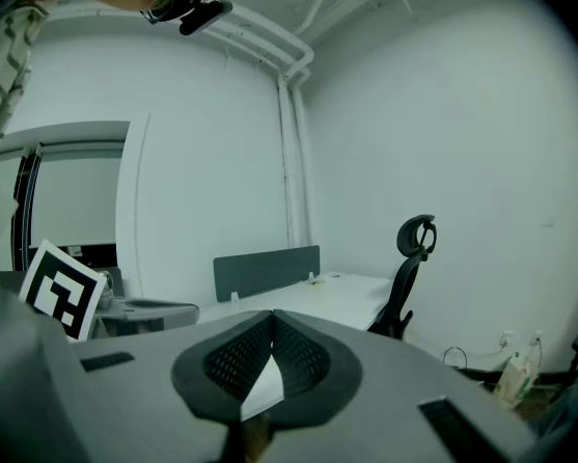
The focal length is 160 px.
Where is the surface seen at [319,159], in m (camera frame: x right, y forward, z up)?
(0.285, 1.386, 0.667)

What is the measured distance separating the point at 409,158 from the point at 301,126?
3.224ft

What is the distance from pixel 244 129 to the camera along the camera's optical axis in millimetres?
1017

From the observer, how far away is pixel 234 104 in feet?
3.168

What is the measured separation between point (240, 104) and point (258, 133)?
286 mm

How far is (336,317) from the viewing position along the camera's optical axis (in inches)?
23.34

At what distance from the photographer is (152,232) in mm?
619

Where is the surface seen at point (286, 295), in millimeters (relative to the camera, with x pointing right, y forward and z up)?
(-8, 872, -370)

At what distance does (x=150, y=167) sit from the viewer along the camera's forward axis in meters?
0.619

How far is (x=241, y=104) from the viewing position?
1005mm

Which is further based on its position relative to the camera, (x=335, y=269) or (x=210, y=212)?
(x=335, y=269)

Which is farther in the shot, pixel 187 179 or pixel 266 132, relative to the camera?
pixel 266 132

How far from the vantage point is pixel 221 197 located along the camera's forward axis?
2.907ft

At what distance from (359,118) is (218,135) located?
1107 millimetres

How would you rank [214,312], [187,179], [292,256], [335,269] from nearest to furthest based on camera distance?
[214,312]
[187,179]
[292,256]
[335,269]

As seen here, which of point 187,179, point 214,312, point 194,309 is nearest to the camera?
point 194,309

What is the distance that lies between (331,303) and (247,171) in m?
0.955

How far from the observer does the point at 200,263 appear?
2.558ft

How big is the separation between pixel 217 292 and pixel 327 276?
2.717 feet

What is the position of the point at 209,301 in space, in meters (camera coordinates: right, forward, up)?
(-0.453, 0.785, -0.404)

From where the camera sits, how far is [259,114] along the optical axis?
3.666 feet

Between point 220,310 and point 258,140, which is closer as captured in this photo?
point 220,310

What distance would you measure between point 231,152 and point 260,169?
0.242m
